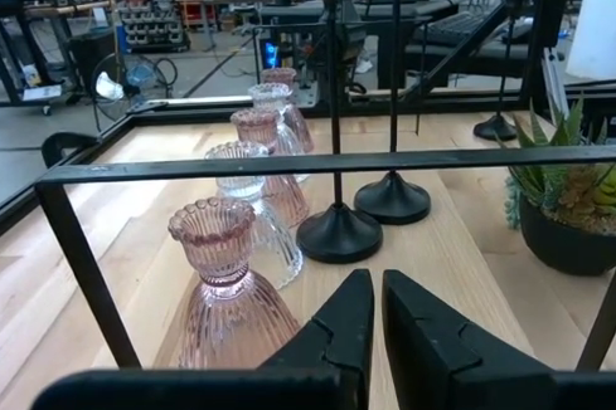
The TCP must translate sideways to align with the black thin-stemmed holder at <340, 235>, by 10 millimetres to the left.
In this image, the depth of the black thin-stemmed holder at <340, 235> is roughly 373 millimetres.
